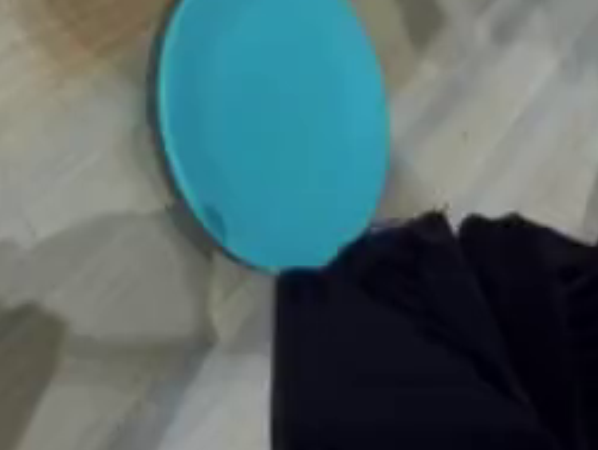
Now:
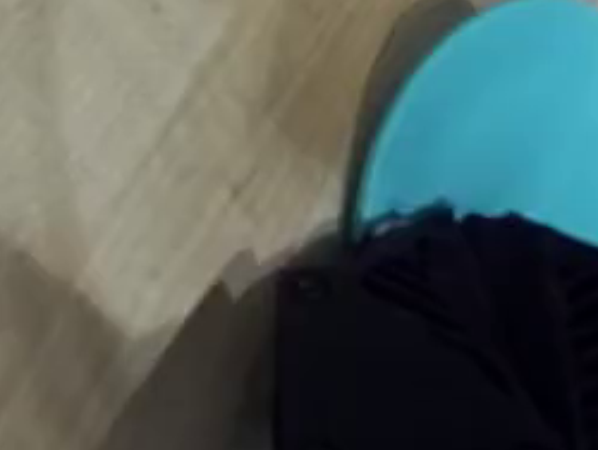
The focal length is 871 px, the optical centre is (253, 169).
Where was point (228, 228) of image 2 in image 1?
[57, 5]
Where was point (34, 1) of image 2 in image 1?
out of view
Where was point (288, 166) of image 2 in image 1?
out of view
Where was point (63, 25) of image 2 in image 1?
out of view
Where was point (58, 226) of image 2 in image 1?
out of view
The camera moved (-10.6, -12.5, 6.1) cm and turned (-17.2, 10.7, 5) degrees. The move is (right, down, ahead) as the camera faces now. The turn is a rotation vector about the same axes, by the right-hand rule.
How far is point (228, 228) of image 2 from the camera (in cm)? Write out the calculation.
In image 1: (57, 5)
Lens distortion: small
Corrected for the turn = (57, 5) rotated by (17.2, -10.7, -5) degrees = (-188, -285)
Shift in y = -285 - 228 = -513 px
Pixels from centre = -285 - 169 = -454 px
Depth = (focal length × move down - pixels from centre × move ahead) / shift = (871 × (-12.5) - (-454) × 6.1) / (-513) = (-10887.5 - (-2769.4)) / (-513) = -8118.1 / (-513) = 15.8 cm
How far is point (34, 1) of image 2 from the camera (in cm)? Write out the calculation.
In image 1: out of view, so can't triangulate
Depth by eye ≈ 12.0 cm
